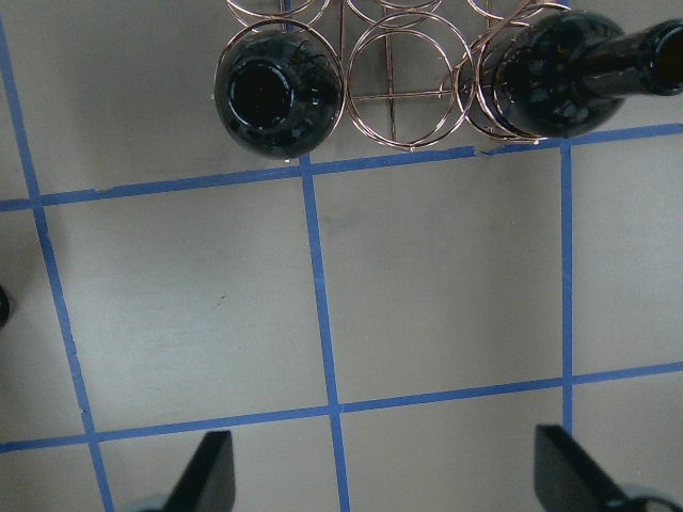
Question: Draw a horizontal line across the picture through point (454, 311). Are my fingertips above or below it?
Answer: below

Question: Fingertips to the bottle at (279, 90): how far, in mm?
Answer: 131

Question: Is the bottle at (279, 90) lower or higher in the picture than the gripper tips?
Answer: higher

